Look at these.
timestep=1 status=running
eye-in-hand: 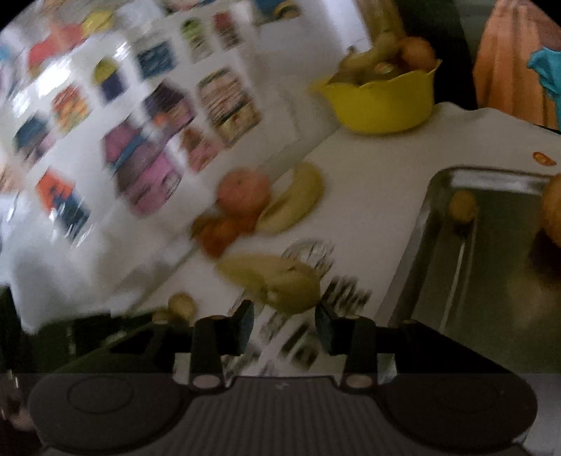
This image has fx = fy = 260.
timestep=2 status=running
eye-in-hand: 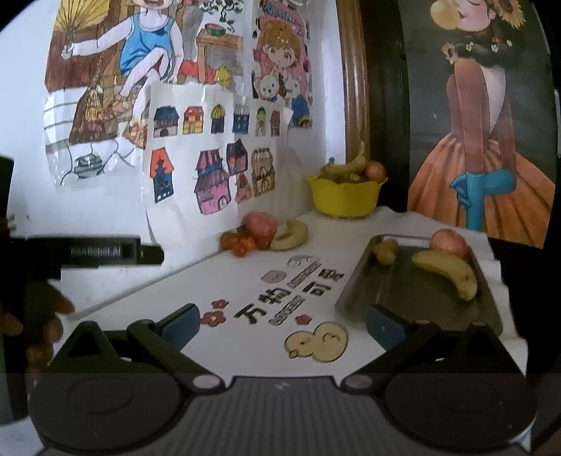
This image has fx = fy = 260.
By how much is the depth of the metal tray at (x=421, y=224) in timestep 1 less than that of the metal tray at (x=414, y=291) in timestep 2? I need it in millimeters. 130
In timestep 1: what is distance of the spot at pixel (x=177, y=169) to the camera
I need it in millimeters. 288
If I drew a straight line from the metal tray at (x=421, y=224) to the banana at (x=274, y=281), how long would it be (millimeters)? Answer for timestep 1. 143
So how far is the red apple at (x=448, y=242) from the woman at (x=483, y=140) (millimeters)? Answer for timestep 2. 609
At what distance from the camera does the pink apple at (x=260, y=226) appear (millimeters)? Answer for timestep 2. 488
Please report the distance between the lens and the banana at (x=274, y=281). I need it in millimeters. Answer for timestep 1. 136
